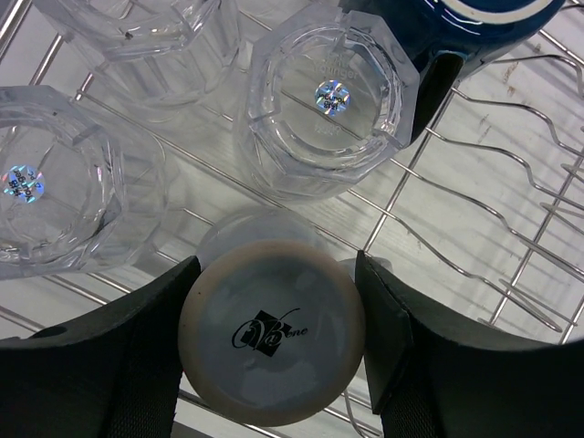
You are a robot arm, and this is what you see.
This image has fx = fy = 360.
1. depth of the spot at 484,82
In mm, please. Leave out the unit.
260
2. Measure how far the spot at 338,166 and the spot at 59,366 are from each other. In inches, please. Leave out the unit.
4.0
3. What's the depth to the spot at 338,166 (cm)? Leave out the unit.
13.4
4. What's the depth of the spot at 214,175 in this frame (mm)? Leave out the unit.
236
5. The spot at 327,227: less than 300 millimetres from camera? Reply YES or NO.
YES
